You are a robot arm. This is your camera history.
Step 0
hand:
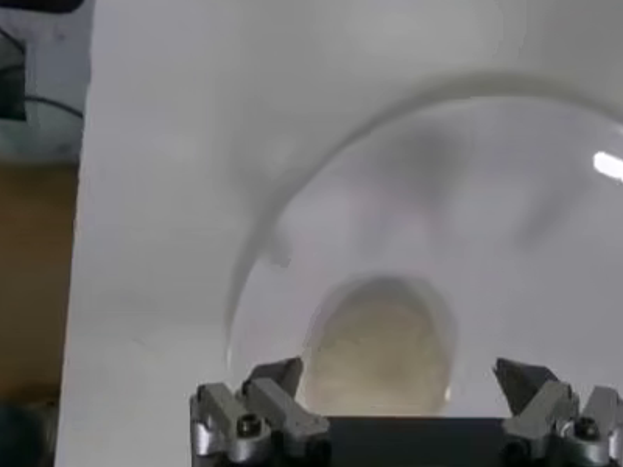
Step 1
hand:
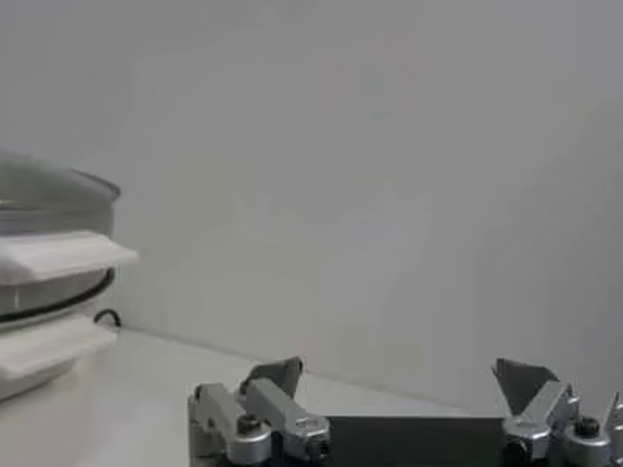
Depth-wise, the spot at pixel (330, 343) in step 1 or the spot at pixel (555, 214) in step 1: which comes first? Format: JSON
{"estimate": "spot at pixel (555, 214) in step 1"}
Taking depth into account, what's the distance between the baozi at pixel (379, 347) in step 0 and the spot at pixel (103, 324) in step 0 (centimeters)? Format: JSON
{"estimate_cm": 15.3}
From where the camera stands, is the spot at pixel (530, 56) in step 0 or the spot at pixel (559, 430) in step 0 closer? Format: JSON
{"estimate": "spot at pixel (559, 430) in step 0"}
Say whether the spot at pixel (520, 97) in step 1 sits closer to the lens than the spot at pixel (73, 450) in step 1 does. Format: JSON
{"estimate": false}
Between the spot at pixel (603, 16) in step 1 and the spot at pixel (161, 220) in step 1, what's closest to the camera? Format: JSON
{"estimate": "spot at pixel (603, 16) in step 1"}
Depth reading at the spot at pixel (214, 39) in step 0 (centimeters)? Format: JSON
{"estimate_cm": 29.4}
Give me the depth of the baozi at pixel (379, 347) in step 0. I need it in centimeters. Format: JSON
{"estimate_cm": 28.4}
